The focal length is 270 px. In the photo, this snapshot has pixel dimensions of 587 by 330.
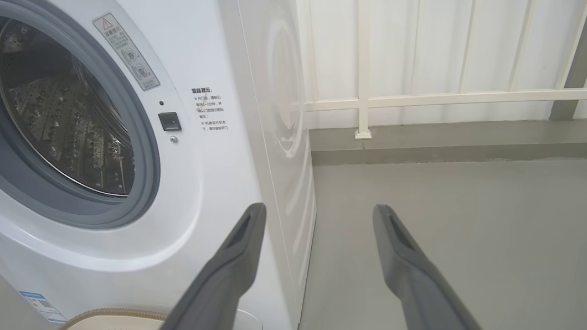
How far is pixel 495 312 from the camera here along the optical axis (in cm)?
50.9

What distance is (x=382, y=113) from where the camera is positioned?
51.65 inches

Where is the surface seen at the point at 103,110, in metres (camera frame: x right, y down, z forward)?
(-0.491, -0.140, 0.740)

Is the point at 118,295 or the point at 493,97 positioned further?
the point at 493,97

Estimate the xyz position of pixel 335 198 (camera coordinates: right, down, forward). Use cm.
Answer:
(15.0, 12.0, 96.3)

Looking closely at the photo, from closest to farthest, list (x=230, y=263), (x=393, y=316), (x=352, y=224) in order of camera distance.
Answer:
(x=230, y=263)
(x=393, y=316)
(x=352, y=224)

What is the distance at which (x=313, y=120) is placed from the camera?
130.6 centimetres

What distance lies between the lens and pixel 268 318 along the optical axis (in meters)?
0.47

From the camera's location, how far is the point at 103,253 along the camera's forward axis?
47.7 cm

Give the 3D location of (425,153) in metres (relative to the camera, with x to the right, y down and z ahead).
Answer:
(0.540, -0.050, 1.090)

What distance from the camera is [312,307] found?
0.59 metres

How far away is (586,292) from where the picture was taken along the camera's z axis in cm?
50.8

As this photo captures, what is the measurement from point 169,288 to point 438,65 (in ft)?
3.93

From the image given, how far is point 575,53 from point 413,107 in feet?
2.05

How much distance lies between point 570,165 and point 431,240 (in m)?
0.73

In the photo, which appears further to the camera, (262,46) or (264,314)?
(264,314)

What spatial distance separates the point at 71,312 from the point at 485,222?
3.508 ft

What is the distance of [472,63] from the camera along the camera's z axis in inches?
42.00

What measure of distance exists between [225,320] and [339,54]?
121.1cm

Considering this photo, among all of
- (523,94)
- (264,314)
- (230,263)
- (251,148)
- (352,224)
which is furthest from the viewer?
(523,94)

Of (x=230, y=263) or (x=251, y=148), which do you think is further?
(x=251, y=148)

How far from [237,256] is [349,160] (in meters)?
1.11

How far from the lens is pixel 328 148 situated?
3.876ft
